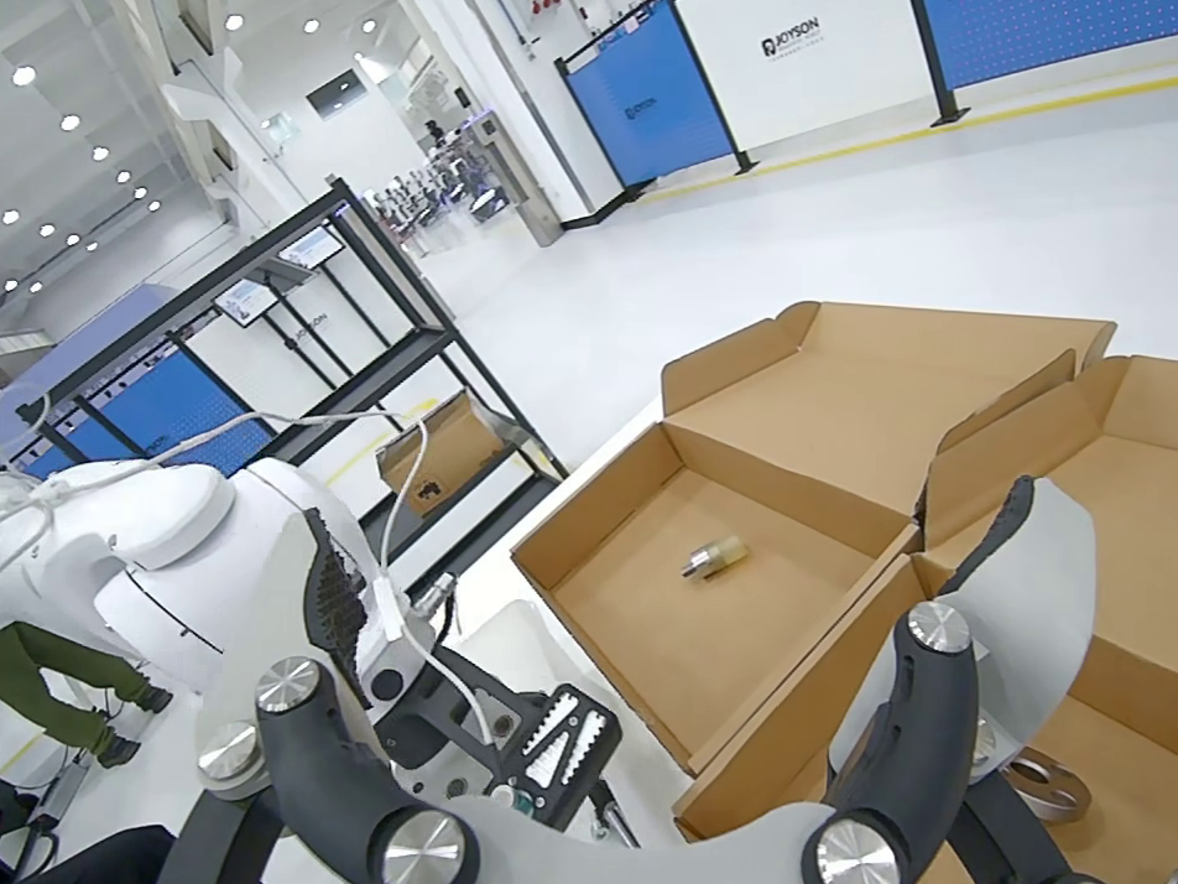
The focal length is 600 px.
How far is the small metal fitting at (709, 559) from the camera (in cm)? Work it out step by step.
Physical span ≈ 5.9 cm
Endpoints: (682, 574), (742, 543)
Span in pixels = √((742 − 682)² + (574 − 543)²) = 68 px
Distance from the camera = focal length × physical span ÷ span in pixels = 600 × 5.9 ÷ 68 = 52.1 cm
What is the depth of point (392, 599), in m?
0.30
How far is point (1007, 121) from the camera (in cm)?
248.8
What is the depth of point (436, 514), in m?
1.37
